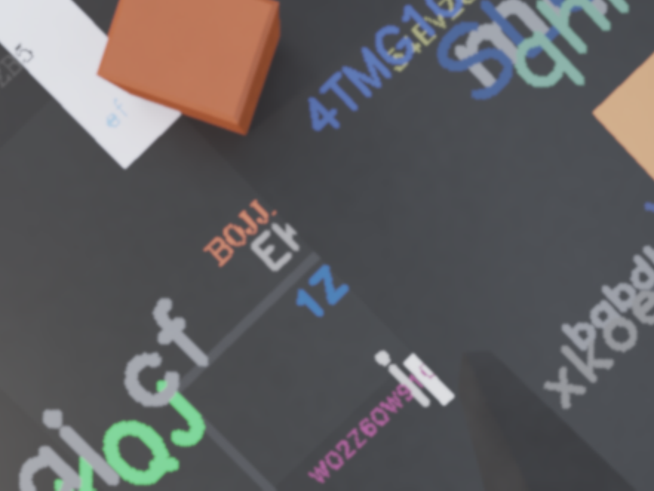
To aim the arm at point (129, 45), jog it 0.024 m left and 0.027 m up.
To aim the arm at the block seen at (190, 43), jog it 0.012 m left and 0.027 m up.
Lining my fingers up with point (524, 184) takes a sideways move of 0.071 m right.
